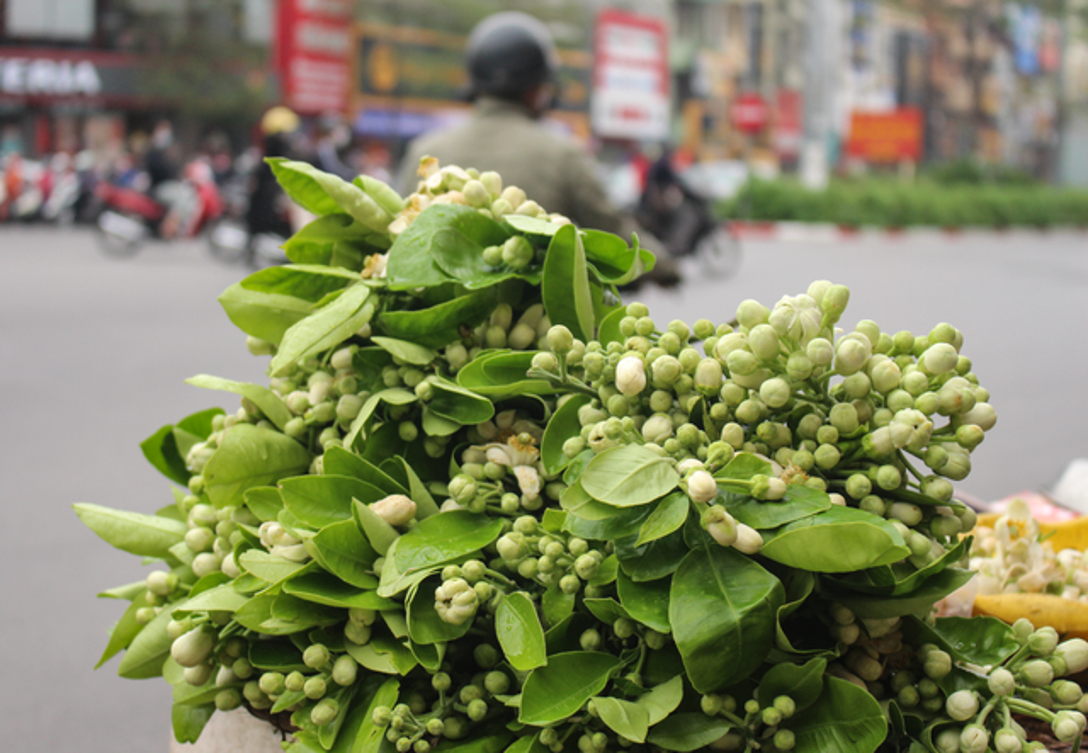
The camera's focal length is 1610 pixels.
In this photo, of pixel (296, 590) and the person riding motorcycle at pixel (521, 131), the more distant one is the person riding motorcycle at pixel (521, 131).
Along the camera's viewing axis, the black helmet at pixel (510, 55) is 4.87 meters out.
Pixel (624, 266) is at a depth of 2.90 meters.
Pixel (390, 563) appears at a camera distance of 2.67 meters.
